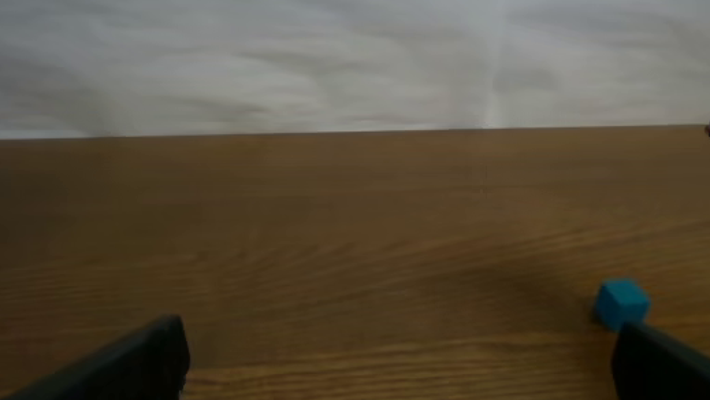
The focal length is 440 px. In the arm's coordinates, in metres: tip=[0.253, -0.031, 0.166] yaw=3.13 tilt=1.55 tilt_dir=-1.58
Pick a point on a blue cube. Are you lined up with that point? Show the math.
Blue cube: at (621, 306)
Going straight down, the gripper lands: below the picture
Gap right in the picture ≈ 0.166 m
Gap up in the picture ≈ 0.191 m
Picture right, in the arm's axes = (cos(yaw), sin(yaw)) = (cos(3.13), sin(3.13)) = (-1.000, 0.012)
Picture up, in the arm's axes = (-sin(yaw), cos(yaw)) = (-0.012, -1.000)
Move = gap right × picture right + gap up × picture up = 0.166 × (-1.000, 0.012) + 0.191 × (-0.012, -1.000) = (-0.168, -0.189) m
New position = tip + move = (0.253, -0.031) + (-0.168, -0.189) = (0.085, -0.220) m
Distance to move = √((-0.168)² + (-0.189)²) = 0.253 m
Lined up (within 0.02 m)? 0.253 ≥ 0.02, so no
